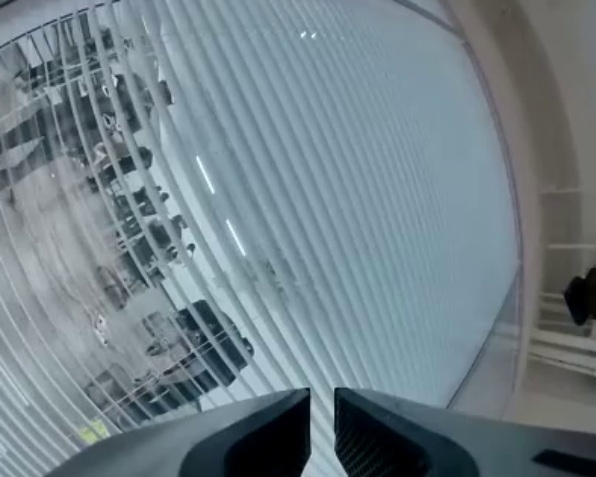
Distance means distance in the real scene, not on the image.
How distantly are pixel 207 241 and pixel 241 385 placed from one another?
16.0cm

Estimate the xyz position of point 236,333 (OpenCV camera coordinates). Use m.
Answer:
(-0.066, 0.098, 0.223)

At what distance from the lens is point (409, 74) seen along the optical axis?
14.90 inches

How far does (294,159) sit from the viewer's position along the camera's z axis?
0.865 ft

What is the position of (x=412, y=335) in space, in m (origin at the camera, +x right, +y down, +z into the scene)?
(0.203, 0.169, 0.350)

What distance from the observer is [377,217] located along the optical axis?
31.9 cm

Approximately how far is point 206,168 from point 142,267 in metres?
0.11

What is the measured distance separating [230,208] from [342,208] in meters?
0.14

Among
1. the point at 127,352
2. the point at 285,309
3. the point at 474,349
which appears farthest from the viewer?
the point at 474,349

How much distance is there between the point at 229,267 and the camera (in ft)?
0.74

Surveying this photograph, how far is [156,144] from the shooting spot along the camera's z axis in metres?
0.20

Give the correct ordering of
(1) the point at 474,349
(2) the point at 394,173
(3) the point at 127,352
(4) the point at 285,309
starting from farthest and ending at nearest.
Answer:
1. (1) the point at 474,349
2. (2) the point at 394,173
3. (4) the point at 285,309
4. (3) the point at 127,352

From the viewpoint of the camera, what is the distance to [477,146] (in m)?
0.51

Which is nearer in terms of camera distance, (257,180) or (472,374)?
(257,180)

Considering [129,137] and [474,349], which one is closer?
[129,137]

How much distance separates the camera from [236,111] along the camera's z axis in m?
0.24

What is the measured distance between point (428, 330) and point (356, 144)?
358 millimetres

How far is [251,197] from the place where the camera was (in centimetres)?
24.1

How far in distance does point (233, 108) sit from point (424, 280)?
1.271 feet

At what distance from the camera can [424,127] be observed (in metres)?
0.39

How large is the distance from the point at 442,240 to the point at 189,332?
0.45 m

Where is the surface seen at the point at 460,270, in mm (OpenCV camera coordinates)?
(361, 60, 432)
